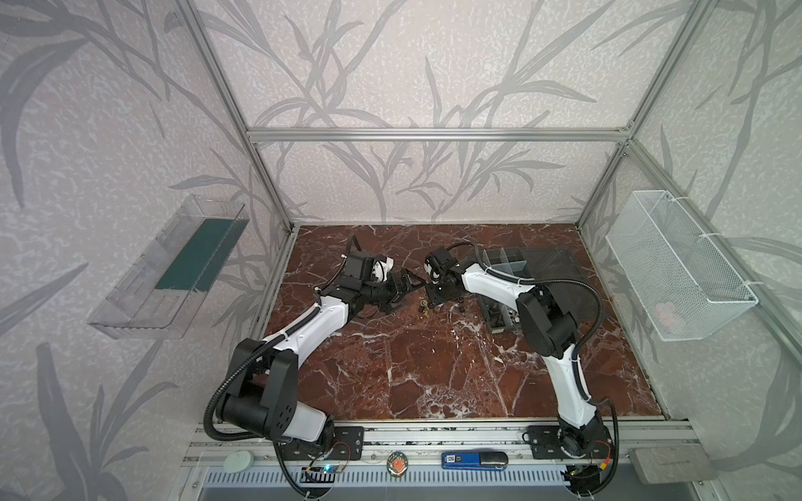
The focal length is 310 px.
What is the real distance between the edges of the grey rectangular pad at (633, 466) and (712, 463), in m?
0.176
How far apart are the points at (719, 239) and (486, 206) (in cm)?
69.8
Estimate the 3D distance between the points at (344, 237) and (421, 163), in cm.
41.2
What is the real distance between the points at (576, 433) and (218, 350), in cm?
93.2
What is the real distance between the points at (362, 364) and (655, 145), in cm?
106.2
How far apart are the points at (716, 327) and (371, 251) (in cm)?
98.0
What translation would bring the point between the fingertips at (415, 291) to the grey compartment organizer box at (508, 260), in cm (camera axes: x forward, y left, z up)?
20.3, -31.5, 7.8
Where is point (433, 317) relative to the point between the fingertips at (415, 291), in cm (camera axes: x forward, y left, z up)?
13.3, -5.5, -10.0
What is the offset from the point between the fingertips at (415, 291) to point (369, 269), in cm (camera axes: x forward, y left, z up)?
-13.3, 10.6, 6.7
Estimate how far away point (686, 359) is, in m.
0.795
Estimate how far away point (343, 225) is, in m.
1.244
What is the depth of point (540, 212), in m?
1.257
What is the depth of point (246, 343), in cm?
46.0
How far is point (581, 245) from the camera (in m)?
1.177
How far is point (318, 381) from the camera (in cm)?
85.6
